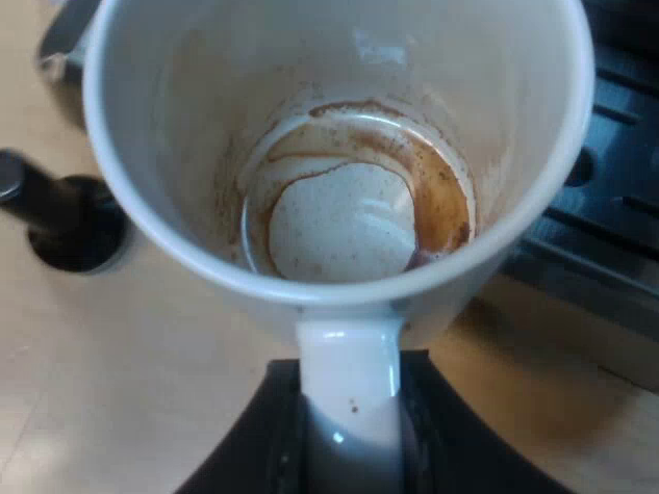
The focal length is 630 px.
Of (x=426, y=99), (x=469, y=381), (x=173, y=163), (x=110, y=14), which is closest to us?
(x=110, y=14)

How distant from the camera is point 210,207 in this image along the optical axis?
0.484 feet

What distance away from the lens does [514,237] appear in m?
0.090

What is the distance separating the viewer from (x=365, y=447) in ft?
0.309

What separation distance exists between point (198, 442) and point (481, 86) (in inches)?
8.44

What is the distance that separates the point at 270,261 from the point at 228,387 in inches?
5.68

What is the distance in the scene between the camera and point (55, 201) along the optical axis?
0.919 ft

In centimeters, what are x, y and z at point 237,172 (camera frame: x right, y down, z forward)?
(-2.3, -1.9, 16.0)

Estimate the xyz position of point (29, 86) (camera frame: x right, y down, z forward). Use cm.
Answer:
(-16.4, -8.8, 35.5)

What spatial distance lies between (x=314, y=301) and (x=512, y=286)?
0.172 metres

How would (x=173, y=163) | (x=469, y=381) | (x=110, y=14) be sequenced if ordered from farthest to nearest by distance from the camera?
(x=469, y=381) → (x=173, y=163) → (x=110, y=14)

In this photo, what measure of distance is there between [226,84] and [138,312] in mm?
193

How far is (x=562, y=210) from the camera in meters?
0.242

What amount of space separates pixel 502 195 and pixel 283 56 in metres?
0.059

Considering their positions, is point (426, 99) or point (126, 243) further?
point (126, 243)

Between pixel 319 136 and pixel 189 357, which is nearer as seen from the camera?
pixel 319 136

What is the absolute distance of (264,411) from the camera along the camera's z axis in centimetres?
9.1

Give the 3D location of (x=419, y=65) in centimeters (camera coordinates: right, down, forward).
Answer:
(2.1, -4.2, 14.8)

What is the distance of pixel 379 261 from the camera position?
16.6cm

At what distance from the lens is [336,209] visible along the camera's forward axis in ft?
0.559

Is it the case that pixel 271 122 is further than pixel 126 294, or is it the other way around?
pixel 126 294

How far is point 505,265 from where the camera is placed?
24.0cm
